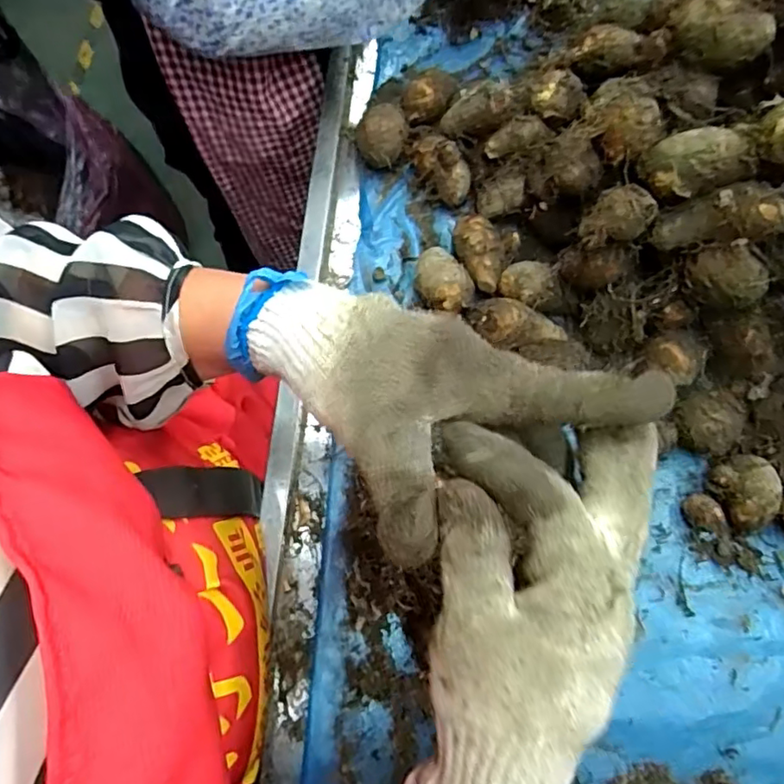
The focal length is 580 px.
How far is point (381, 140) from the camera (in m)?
0.501
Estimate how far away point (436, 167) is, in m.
0.495
